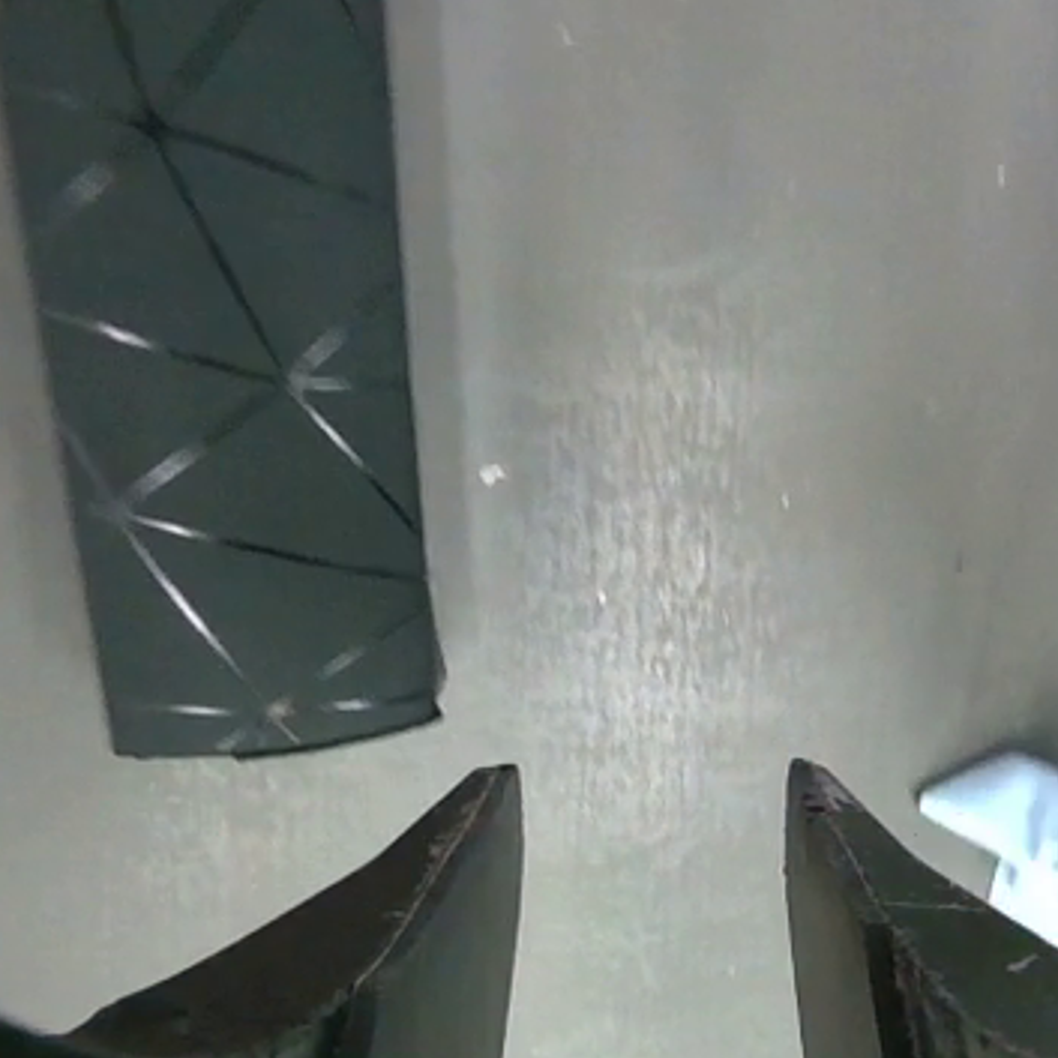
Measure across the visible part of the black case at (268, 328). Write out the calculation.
Real size ≈ 5.1 cm
Edges: (42, 348), (403, 317)
Size in pixels = √((403 − 42)² + (348 − 317)²) = 362 px
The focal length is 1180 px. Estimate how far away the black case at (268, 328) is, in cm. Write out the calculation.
Distance = focal length × real size ÷ size in pixels = 1180 × 5.1 ÷ 362 = 16.6 cm
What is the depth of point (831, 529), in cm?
25.3
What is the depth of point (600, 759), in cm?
25.1
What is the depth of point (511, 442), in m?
0.224
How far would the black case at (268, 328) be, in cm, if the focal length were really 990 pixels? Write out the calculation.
Distance = focal length × real size ÷ size in pixels = 990 × 5.1 ÷ 362 = 13.9 cm
